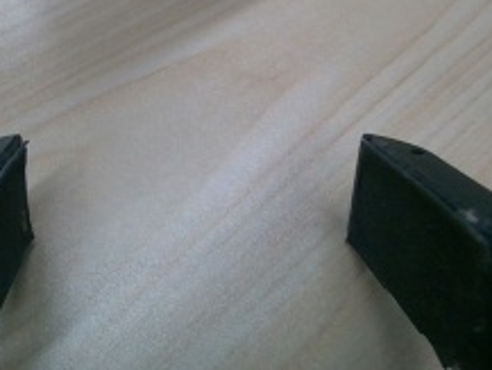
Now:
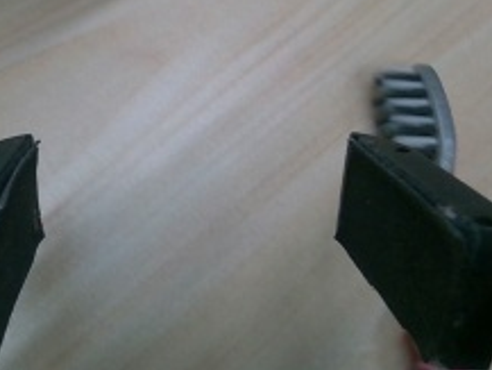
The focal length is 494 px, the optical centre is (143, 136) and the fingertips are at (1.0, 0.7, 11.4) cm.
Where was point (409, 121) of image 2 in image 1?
out of view
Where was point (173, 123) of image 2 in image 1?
[306, 154]
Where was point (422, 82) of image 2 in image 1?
out of view
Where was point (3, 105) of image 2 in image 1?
[103, 135]
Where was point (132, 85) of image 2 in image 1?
[252, 111]
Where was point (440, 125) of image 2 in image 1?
out of view
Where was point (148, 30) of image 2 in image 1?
[263, 52]
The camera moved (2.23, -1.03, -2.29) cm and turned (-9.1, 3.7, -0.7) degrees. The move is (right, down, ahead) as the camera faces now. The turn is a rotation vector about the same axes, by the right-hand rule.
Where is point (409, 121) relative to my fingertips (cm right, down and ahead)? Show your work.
Same point in image 1: out of view, so can't triangulate
Depth by eye ≈ 13.3 cm
Right of the camera = (x - centre x) · depth / focal length = (409 - 143) · 13.3 / 494 = 7.2 cm
Down from the camera = (y - centre y) · depth / focal length = (121 - 136) · 13.3 / 494 = -0.4 cm
From the fingertips = (right, down, depth) - fingertips = (7.2, -0.4, 13.3) - (1.0, 0.7, 11.4) = (6.2, -1.1, 1.9) cm
Between the fingers? no
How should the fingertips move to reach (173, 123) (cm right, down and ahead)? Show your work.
Same point in image 1: (306, 154)
Lens distortion: small
Without the rotation = (306, 154) rotated by (9.1, -3.7, 0.7) degrees = (272, 77)
Parallax in x = 272 - 173 = 99 px
Pixels from centre = 272 - 143 = 129 px
Depth = (focal length · move right - pixels from centre · move ahead) / parallax = (494 · 2.23 - 129 · (-2.29)) / 99 = (1101.62 - (-295.41)) / 99 = 1397.03 / 99 = 14.1 cm
Right of the camera = (x - centre x) · depth / focal length = (173 - 143) · 14.1 / 494 = 0.9 cm
Down from the camera = (y - centre y) · depth / focal length = (123 - 136) · 14.1 / 494 = -0.4 cm
From the fingertips = (right, down, depth) - fingertips = (0.9, -0.4, 14.1) - (1.0, 0.7, 11.4) = (-0.1, -1.1, 2.7) cm
Between the fingers? no
